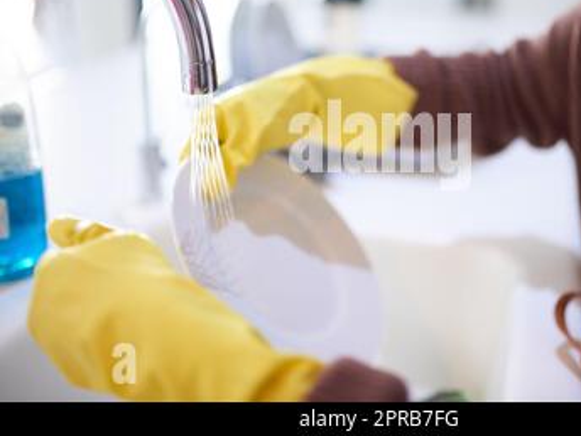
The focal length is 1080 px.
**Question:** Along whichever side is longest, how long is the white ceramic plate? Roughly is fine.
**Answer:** approx. 271 mm

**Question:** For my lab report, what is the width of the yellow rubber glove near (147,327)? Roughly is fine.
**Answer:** approx. 106 mm

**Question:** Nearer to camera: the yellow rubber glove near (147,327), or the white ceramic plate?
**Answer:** the yellow rubber glove

